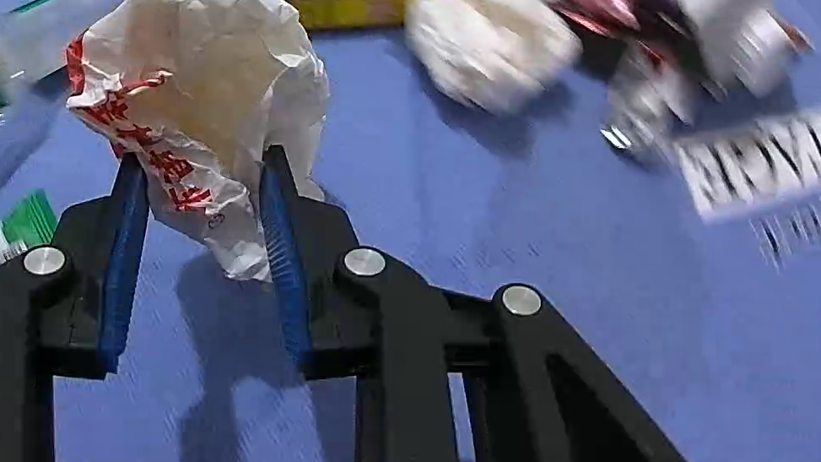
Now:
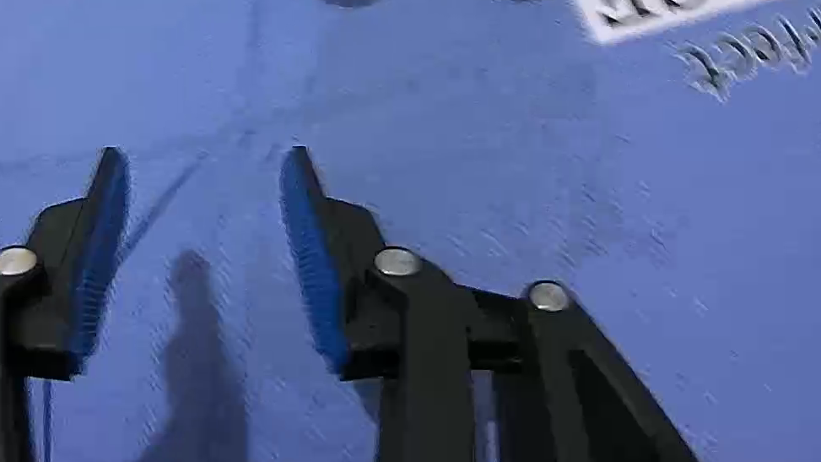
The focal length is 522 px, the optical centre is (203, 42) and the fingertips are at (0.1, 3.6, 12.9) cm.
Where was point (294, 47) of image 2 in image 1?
[459, 192]
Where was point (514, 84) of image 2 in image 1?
[640, 252]
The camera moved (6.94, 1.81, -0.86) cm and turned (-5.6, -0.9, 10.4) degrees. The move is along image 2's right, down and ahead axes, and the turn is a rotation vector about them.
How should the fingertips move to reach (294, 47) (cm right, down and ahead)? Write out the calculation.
Same point in image 1: (459, 192)
Lens distortion: too large to triangulate
Depth by eye ≈ 17.4 cm
Right of the camera = (x - centre x) * depth / focal length = (294 - 203) * 17.4 / 522 = 3.0 cm
Down from the camera = (y - centre y) * depth / focal length = (47 - 42) * 17.4 / 522 = 0.2 cm
Offset = (right, down, depth) - fingertips = (3.0, 0.2, 17.4) - (0.1, 3.6, 12.9) = (2.9, -3.4, 4.5) cm
Is that point where the fingertips would close? no
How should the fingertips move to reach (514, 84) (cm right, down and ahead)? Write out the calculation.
Same point in image 1: (640, 252)
Lens distortion: too large to triangulate
Depth by eye ≈ 12.8 cm
Right of the camera ≈ 8.8 cm
Down from the camera ≈ 1.2 cm
Offset = (right, down, depth) - fingertips = (8.8, 1.2, 12.8) - (0.1, 3.6, 12.9) = (8.7, -2.4, -0.1) cm
Is that point where the fingertips would close? no
